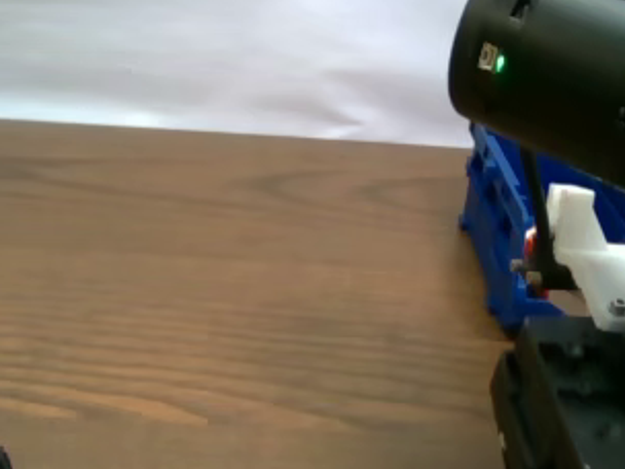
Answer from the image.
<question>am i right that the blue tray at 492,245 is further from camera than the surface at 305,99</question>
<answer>No.</answer>
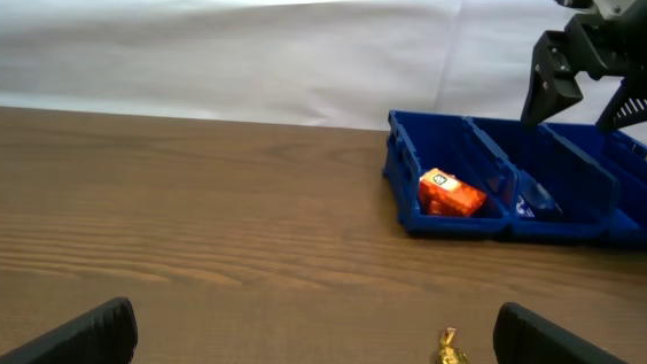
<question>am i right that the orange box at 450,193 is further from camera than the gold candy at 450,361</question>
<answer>Yes.</answer>
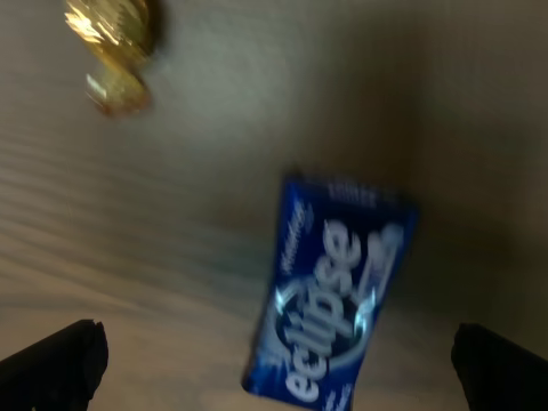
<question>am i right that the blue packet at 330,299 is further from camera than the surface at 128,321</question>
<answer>No.</answer>
